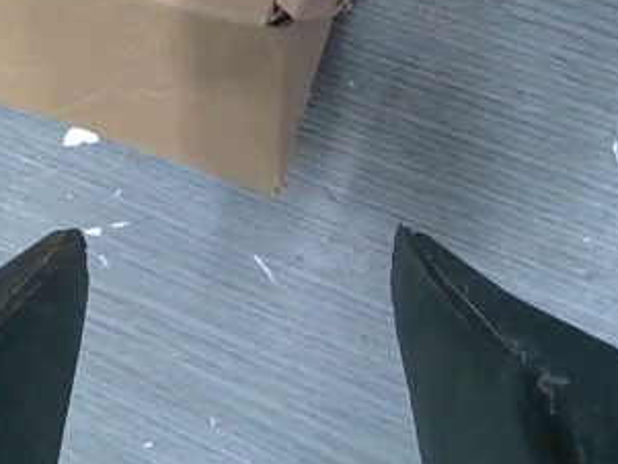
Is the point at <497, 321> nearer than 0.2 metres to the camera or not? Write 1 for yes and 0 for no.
1
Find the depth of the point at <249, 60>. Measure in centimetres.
~13.0 centimetres
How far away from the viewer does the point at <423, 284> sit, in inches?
~4.8 inches
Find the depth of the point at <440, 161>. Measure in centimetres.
~20.9 centimetres
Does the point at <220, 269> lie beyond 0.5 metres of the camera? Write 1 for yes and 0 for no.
0
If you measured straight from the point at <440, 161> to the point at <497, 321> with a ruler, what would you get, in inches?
~4.4 inches
